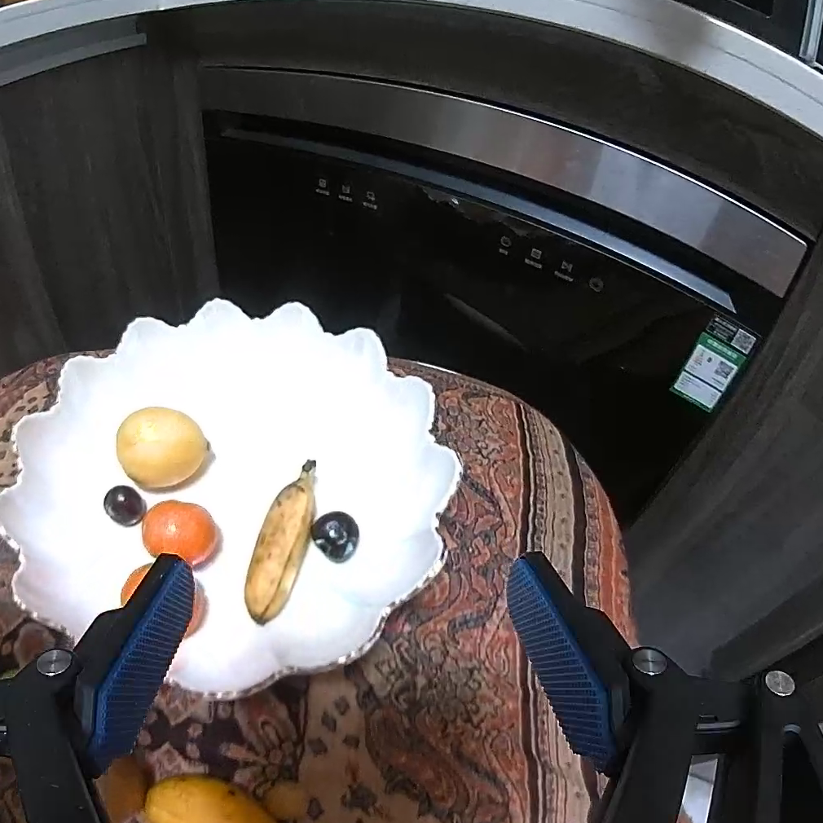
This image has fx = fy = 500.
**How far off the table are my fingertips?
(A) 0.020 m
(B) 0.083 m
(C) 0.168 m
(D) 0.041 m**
C

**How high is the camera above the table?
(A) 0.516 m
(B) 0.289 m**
B

